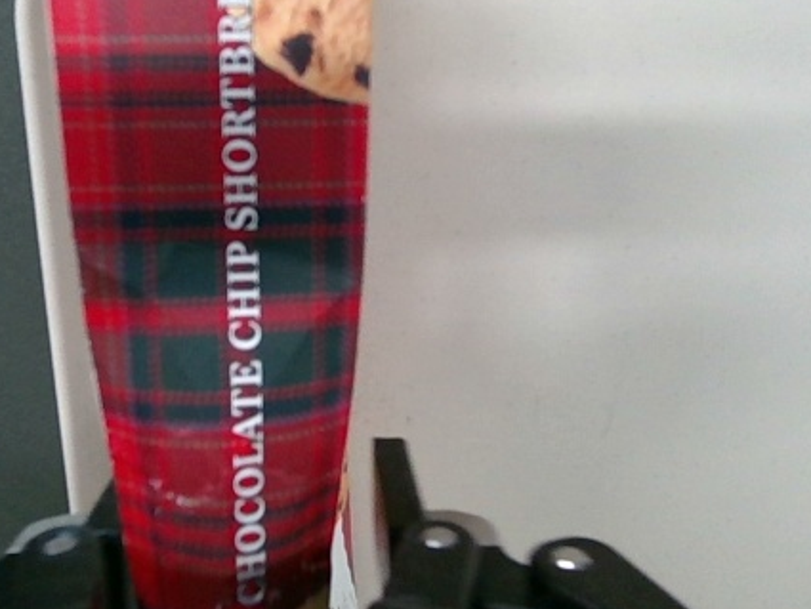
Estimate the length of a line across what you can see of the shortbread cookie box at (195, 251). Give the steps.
True size: about 3.9 cm
Edges: (77, 251), (363, 251)
Apparent size = 363 - 77 = 286 px
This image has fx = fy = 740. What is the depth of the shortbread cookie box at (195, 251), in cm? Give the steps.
Depth = focal length * true size / apparent size = 740 * 3.9 / 286 = 10.1 cm
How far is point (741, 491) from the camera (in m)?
0.224
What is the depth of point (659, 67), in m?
0.190
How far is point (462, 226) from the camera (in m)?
0.196
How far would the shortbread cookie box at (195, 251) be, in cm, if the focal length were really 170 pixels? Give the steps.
Depth = focal length * true size / apparent size = 170 * 3.9 / 286 = 2.3 cm
